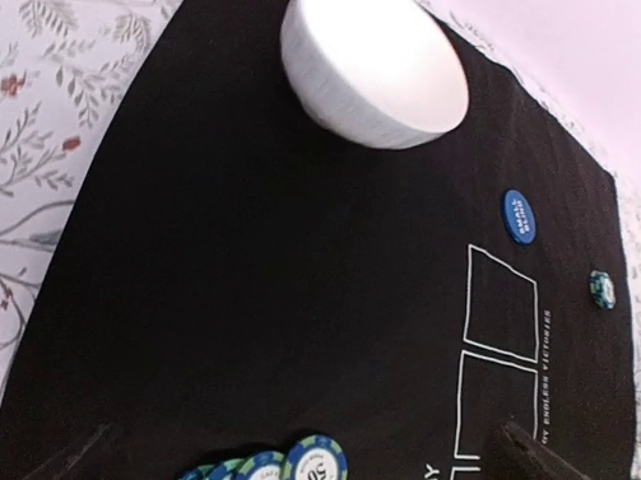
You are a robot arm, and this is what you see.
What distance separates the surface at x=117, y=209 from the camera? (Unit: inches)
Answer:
7.1
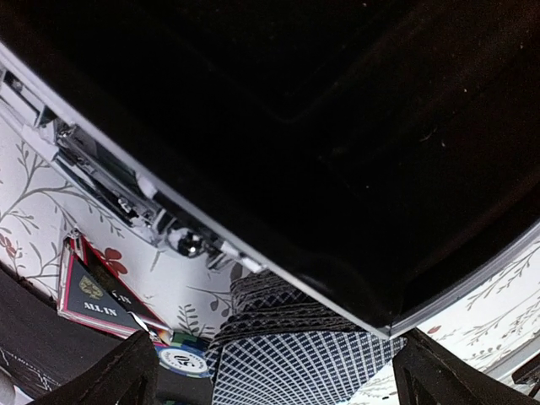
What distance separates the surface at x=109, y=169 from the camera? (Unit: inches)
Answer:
3.0
